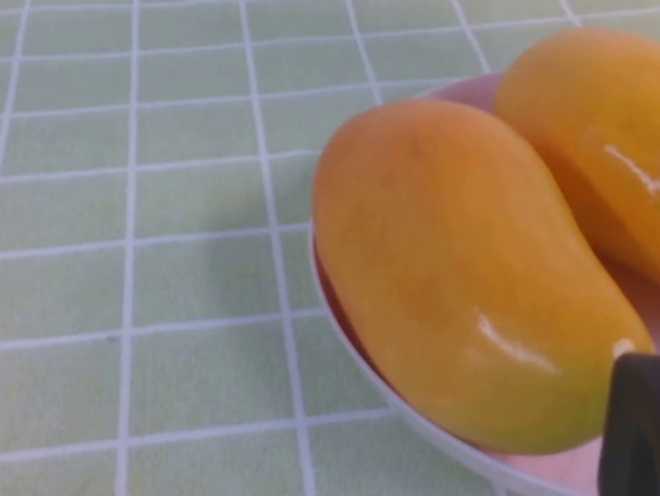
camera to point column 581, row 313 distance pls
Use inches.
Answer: approx. 7.9 inches
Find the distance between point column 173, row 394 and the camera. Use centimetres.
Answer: approx. 26.5 centimetres
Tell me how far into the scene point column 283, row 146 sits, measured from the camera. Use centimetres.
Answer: approx. 34.7 centimetres
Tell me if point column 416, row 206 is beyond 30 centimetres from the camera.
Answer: no
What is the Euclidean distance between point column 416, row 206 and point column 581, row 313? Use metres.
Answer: approx. 0.047 metres
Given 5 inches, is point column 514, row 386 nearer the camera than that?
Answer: no
